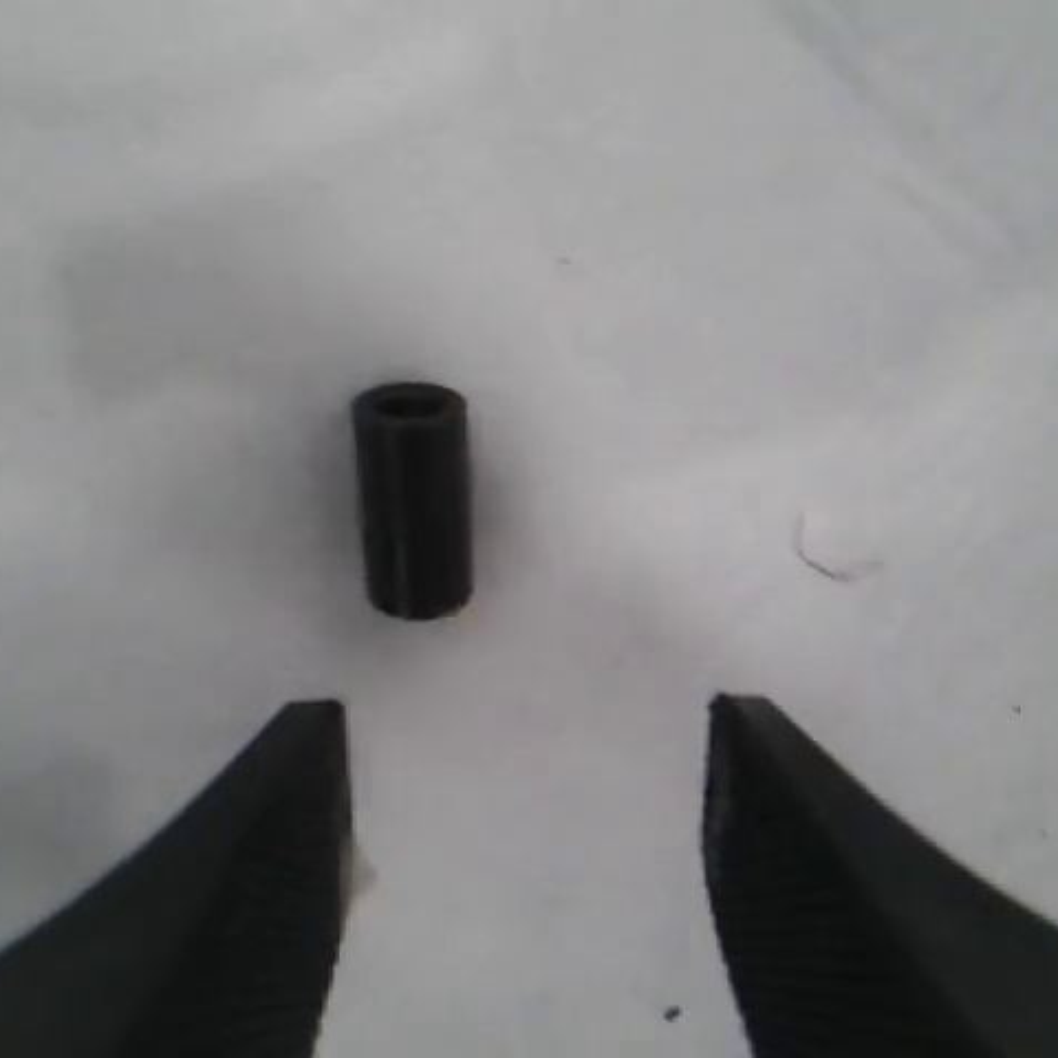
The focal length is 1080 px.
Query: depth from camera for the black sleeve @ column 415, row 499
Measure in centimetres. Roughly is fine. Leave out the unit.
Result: 17
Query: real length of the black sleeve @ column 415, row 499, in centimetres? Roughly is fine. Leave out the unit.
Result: 4
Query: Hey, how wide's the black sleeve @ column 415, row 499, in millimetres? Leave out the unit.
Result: 18
